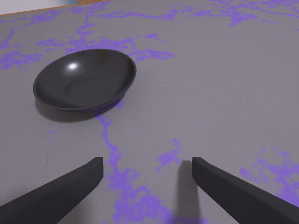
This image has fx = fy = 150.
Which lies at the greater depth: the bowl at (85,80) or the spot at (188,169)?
bowl at (85,80)

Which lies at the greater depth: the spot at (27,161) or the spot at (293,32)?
spot at (293,32)

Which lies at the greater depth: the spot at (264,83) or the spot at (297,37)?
spot at (297,37)

